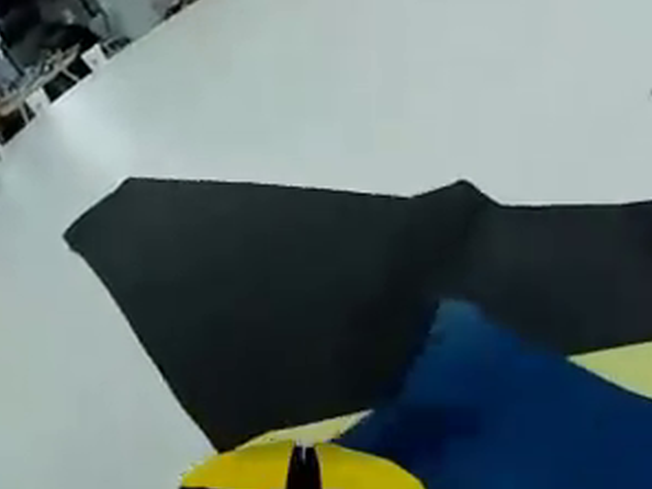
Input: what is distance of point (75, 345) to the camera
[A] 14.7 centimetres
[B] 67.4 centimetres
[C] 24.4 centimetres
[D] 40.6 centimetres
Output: [C] 24.4 centimetres
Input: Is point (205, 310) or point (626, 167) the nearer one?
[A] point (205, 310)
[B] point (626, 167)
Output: [B] point (626, 167)
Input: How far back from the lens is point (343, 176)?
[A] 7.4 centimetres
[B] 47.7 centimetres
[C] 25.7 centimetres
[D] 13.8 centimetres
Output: [C] 25.7 centimetres
